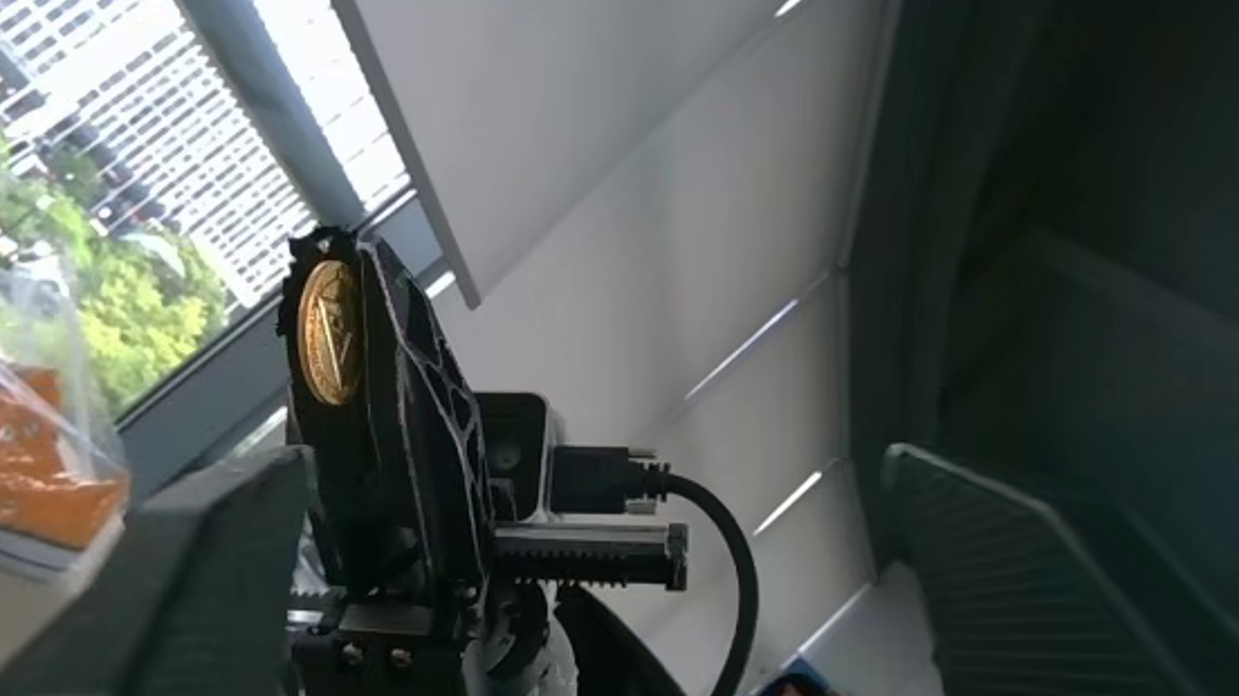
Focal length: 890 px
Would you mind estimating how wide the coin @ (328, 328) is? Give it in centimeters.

1.1

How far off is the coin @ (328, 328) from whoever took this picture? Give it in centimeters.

15.5

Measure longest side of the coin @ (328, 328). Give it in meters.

0.025

